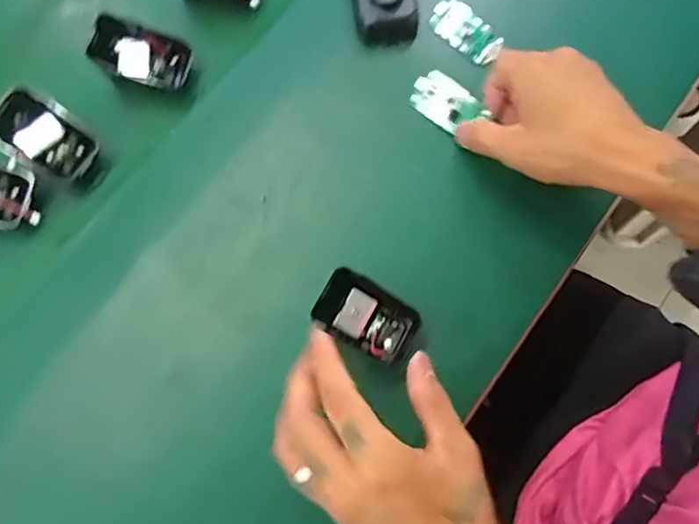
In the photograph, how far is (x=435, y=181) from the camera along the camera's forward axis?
16.76 inches

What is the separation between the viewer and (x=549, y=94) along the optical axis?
0.348 meters

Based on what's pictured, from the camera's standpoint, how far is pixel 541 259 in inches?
16.41

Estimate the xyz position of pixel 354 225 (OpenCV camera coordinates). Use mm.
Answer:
(5, -29, 435)

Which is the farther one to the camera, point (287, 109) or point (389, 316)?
point (287, 109)

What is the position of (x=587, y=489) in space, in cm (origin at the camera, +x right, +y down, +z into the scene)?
(20.1, 19.1, 45.0)

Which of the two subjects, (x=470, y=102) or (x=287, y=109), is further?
(x=287, y=109)

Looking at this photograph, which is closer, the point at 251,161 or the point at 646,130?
the point at 646,130

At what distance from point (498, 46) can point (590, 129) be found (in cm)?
14.2

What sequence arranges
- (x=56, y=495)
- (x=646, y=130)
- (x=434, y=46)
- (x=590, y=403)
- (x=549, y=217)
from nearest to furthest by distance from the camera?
(x=646, y=130), (x=549, y=217), (x=434, y=46), (x=590, y=403), (x=56, y=495)

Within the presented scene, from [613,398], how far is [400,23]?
38.2cm

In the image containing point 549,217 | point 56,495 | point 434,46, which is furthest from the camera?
point 56,495

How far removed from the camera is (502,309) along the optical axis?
428mm

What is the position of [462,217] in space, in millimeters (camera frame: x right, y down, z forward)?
(89, -35, 428)

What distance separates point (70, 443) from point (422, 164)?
2.465ft

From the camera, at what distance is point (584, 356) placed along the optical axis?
0.513 metres

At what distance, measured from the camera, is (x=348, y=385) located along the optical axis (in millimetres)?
280

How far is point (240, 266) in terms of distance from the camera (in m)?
0.409

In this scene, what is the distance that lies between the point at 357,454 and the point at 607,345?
0.347m

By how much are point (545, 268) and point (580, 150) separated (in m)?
0.108

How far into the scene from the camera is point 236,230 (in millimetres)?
409

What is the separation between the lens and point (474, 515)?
0.270 metres

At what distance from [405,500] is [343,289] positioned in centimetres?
14.3
